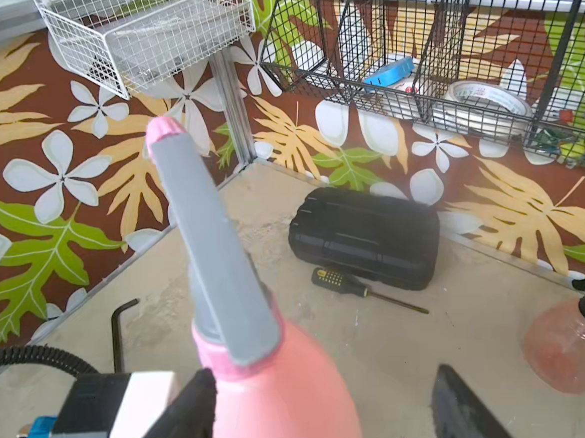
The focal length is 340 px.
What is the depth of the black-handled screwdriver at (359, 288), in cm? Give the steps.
True size ~ 19.3 cm
Edges: (312, 272), (429, 313)
Size in pixels = sqrt((429 - 312)**2 + (313 - 272)**2) = 124 px
Distance = focal length * true size / size in pixels = 340 * 19.3 / 124 = 52.9 cm
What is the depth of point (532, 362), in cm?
45.2
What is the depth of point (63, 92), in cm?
53.1
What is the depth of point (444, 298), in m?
0.54
